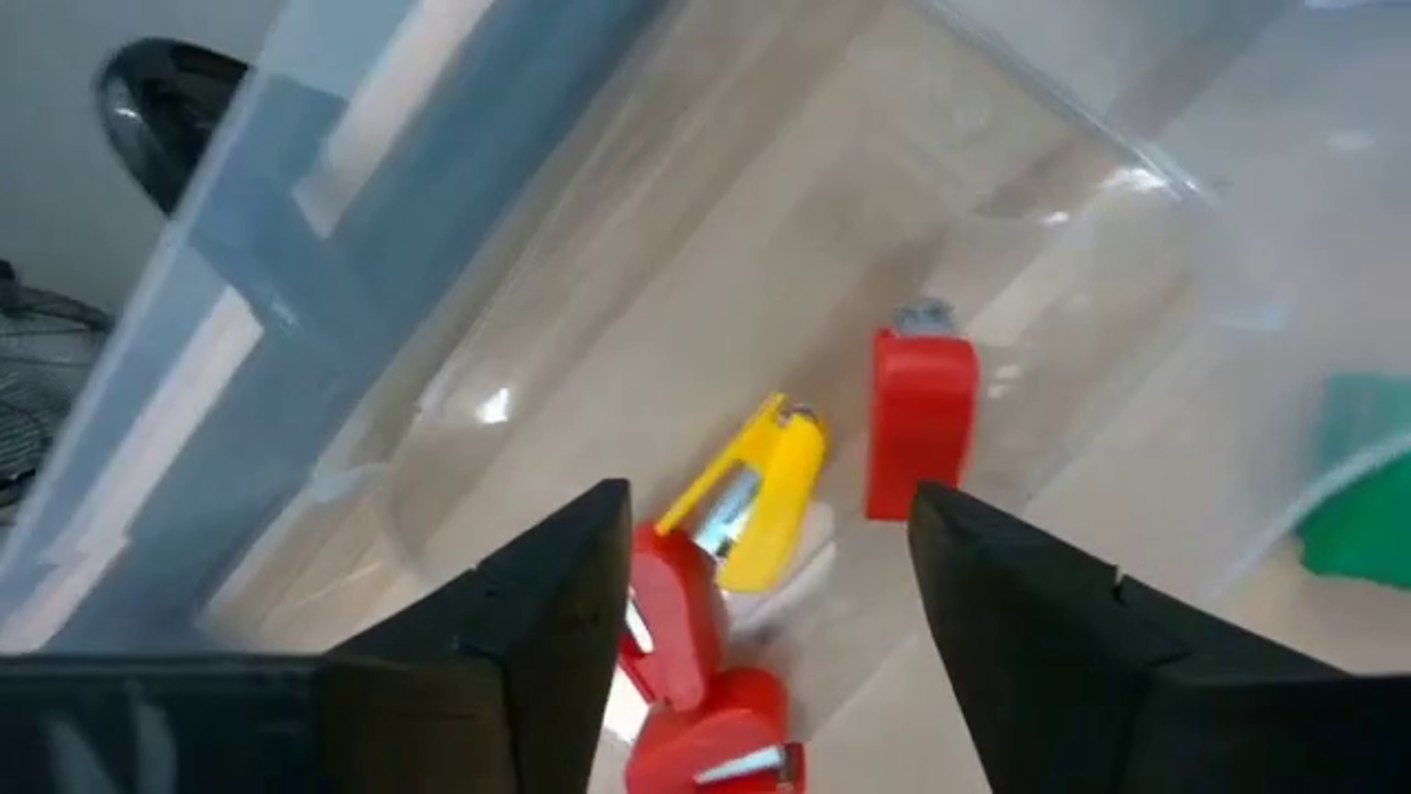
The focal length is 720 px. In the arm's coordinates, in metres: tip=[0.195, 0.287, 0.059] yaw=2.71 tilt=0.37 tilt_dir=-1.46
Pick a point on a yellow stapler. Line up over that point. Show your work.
Yellow stapler: at (757, 490)
Where the gripper would land: (794, 495)
Gap right in the image ~ -0.008 m
Gap up in the image ~ 0.001 m
Image right, in the arm's axes = (cos(yaw), sin(yaw)) = (cos(2.71), sin(2.71)) = (-0.908, 0.418)
Image up, in the arm's axes = (-sin(yaw), cos(yaw)) = (-0.418, -0.908)
Move = gap right * image right + gap up * image up = -0.008 * (-0.908, 0.418) + 0.001 * (-0.418, -0.908) = (0.007, -0.004) m
New position = tip + move = (0.195, 0.287) + (0.007, -0.004) = (0.202, 0.283) m
Length of the move = sqrt(0.007**2 + (-0.004)**2) = 0.008 m
Lined up before the move (within 0.02 m)? 0.008 < 0.02, so yes
